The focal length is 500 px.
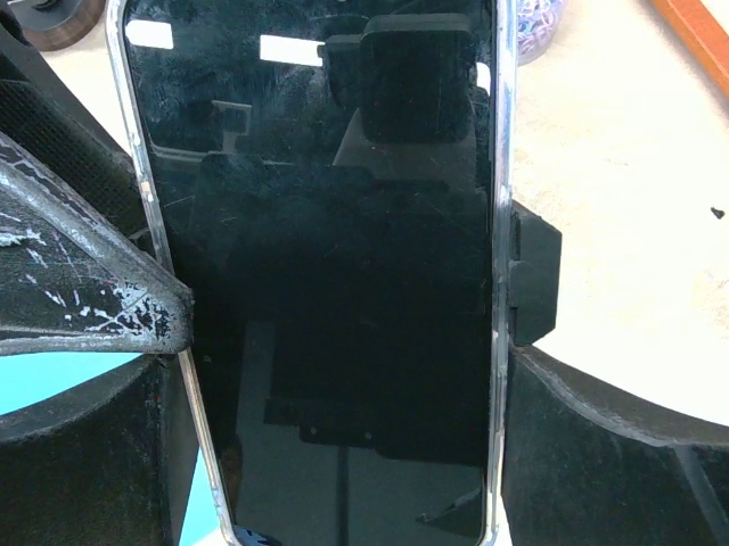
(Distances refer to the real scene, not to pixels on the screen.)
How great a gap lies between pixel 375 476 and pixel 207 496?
247mm

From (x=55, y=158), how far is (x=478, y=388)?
0.104m

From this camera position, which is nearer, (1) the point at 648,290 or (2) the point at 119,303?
(2) the point at 119,303

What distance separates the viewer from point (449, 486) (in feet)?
0.383

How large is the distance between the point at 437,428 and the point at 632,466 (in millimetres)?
48

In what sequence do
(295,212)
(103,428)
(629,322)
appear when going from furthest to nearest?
1. (629,322)
2. (295,212)
3. (103,428)

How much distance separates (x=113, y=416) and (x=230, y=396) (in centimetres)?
3.5

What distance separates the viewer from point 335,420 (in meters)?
0.114

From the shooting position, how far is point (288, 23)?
0.290 feet

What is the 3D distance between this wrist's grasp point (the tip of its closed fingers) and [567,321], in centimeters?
20.7

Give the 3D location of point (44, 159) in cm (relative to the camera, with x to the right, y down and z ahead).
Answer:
(-6.7, -2.4, 10.2)

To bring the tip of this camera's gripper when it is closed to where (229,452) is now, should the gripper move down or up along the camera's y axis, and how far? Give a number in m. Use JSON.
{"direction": "down", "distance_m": 0.027}

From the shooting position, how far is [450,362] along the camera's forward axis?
107 millimetres

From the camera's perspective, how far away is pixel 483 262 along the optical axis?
3.90 inches

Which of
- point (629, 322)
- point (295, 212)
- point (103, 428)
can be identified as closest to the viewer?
point (103, 428)

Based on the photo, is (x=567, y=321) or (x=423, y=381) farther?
(x=567, y=321)

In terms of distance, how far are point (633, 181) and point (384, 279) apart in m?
0.277

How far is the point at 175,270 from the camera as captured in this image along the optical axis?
4.19 inches

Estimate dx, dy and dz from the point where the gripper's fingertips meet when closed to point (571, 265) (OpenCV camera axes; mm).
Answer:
(135, -22, 164)

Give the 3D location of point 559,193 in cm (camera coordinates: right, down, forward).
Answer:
(12.5, -5.1, 32.1)

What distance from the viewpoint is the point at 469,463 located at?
0.114m

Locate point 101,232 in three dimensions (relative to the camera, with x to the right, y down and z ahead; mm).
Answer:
(-49, -8, 91)

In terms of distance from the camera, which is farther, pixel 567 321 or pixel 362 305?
pixel 567 321

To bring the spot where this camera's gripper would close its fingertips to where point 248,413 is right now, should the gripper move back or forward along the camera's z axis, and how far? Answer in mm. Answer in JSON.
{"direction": "back", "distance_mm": 33}

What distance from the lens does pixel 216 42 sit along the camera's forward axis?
9.0 centimetres

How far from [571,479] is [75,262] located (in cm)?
9.9

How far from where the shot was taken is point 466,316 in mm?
103
